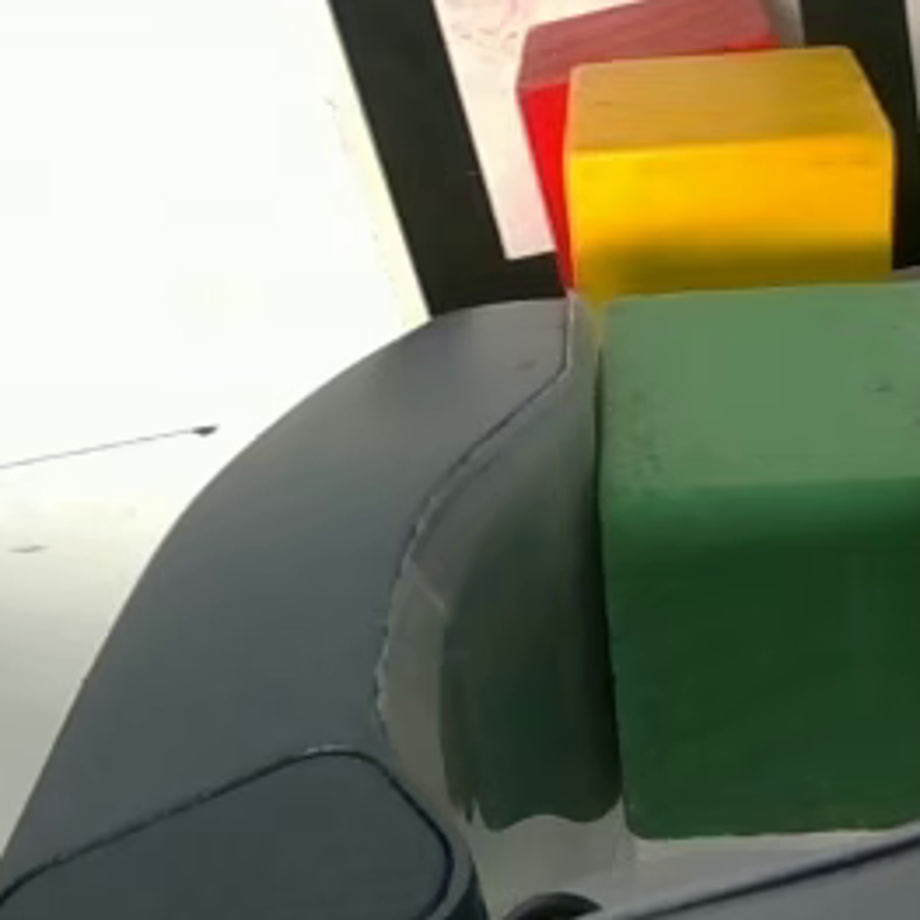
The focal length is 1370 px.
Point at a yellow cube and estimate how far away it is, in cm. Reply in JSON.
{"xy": [718, 169], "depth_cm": 17.0}
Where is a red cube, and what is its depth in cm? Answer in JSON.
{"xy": [718, 19], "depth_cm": 21.8}
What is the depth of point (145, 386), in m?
0.28
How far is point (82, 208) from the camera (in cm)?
25.6
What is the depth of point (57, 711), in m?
0.32
